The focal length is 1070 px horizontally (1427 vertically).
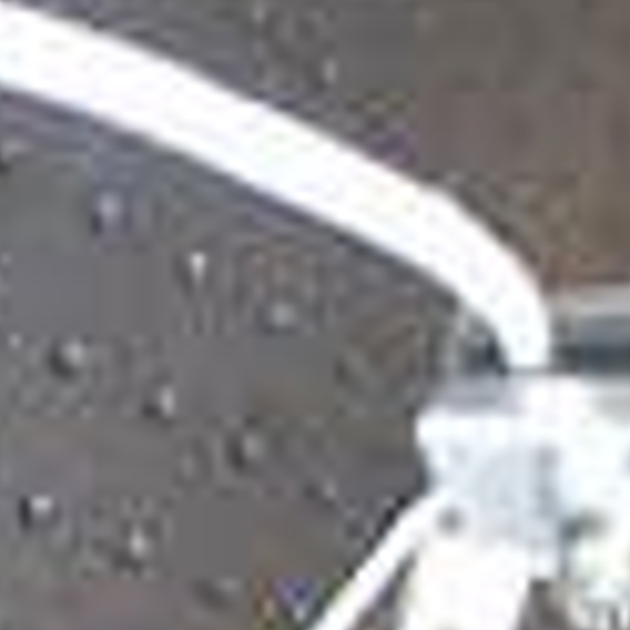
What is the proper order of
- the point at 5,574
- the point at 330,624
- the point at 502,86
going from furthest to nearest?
the point at 502,86, the point at 330,624, the point at 5,574

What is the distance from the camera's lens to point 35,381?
0.22 metres

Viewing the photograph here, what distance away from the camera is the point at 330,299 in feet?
0.89

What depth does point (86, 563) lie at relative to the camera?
0.22 m

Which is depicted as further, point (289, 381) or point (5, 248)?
point (289, 381)

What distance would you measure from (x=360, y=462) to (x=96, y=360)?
7.8 centimetres

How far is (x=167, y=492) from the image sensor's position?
0.776 ft

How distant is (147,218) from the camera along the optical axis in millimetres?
236

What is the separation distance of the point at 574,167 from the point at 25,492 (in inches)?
7.71

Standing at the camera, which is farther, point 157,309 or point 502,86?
point 502,86

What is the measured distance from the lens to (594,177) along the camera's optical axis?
1.114 feet

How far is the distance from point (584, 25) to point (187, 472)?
18.2cm

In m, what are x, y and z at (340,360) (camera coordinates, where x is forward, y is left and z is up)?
(0.274, -0.006, -0.009)

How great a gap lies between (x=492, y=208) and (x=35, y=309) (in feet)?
0.47

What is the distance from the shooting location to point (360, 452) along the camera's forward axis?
0.27 m

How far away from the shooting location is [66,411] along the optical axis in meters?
0.22

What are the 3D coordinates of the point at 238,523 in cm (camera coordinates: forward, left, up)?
(24.8, 1.8, -3.7)
